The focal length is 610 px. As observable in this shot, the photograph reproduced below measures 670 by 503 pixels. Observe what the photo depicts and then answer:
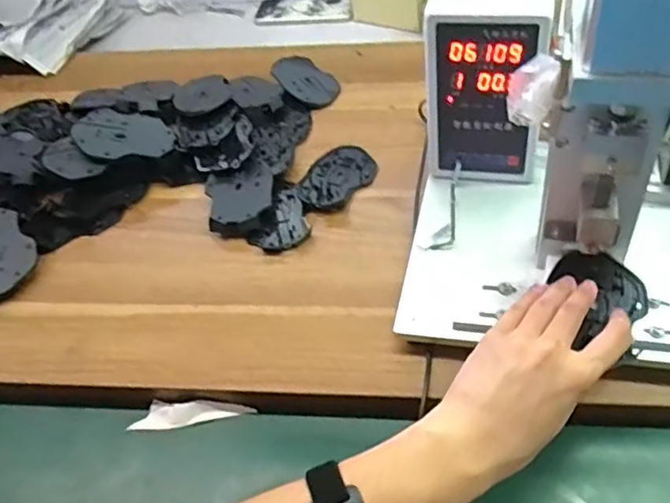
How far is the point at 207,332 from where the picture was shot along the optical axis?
22.17 inches

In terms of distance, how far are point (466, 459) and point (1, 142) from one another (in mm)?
724

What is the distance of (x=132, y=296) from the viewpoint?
63.8 cm

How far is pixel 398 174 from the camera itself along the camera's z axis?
0.68 metres

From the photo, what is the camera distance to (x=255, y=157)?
723 millimetres

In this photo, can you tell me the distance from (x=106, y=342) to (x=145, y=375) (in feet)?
0.17

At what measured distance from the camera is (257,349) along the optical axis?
55.3 centimetres

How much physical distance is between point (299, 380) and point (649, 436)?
0.29 metres

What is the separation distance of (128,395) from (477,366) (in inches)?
12.65

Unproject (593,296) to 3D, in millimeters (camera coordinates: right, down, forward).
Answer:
(197, 34, 446)

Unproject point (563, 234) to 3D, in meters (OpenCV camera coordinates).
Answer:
(0.181, -0.013, 0.468)

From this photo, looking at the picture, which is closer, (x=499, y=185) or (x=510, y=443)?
(x=510, y=443)

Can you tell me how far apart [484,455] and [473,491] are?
23mm

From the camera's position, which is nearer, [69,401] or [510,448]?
[510,448]

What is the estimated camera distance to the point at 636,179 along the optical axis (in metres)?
0.42

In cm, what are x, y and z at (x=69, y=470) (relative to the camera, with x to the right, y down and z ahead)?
(-22.4, 18.6, 52.9)

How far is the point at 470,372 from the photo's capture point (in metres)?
0.40

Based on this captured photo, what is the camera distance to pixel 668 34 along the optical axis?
29.9cm

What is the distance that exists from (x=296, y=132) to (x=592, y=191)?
1.456 feet

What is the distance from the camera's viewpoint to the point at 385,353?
53.0cm

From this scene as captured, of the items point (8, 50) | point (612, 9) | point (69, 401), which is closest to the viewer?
point (612, 9)

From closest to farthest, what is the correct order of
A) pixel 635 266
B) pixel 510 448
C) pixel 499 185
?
pixel 510 448
pixel 635 266
pixel 499 185

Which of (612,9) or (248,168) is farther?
(248,168)
